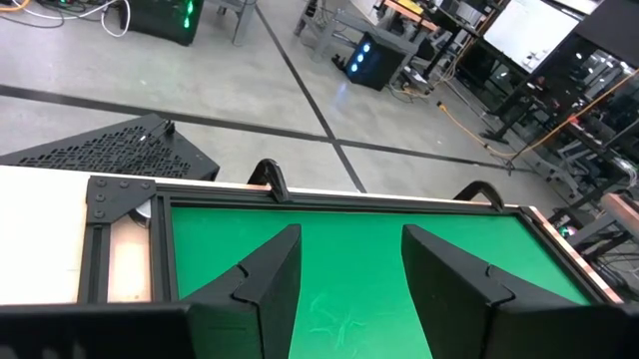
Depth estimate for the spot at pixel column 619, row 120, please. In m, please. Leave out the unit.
3.4
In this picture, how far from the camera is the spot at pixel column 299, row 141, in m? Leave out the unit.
2.2
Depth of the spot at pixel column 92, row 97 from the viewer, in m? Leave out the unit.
1.6
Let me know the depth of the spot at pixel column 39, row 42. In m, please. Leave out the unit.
1.7
